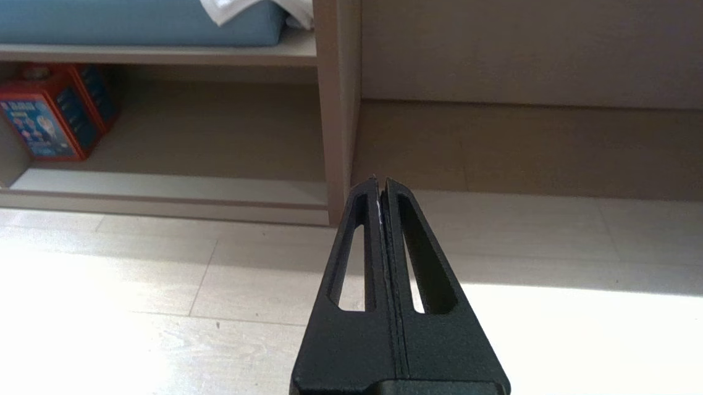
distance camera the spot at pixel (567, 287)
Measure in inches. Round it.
33 inches or so.
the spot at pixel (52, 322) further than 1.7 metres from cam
No.
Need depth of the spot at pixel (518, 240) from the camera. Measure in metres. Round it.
Close to 0.91 metres.
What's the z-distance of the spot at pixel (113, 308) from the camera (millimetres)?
Around 808 millimetres.
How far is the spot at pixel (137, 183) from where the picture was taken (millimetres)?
Its depth is about 950 millimetres.
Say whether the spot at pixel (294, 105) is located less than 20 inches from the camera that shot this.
No.
